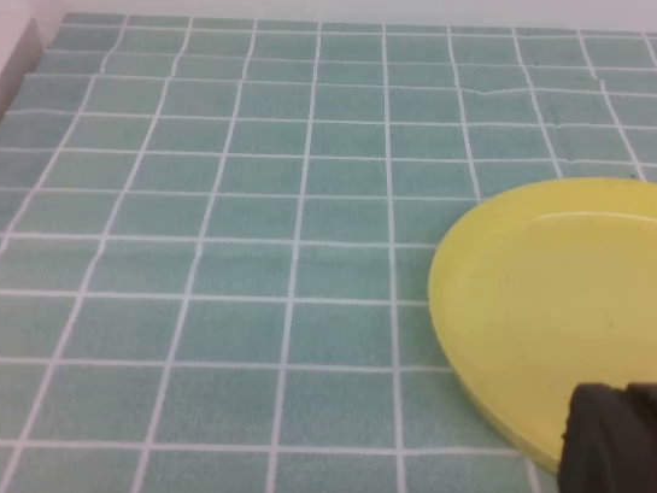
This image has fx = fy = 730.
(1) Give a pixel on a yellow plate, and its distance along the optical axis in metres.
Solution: (590,305), 0.341 metres
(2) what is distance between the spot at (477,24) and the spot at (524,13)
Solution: roughly 0.036 metres
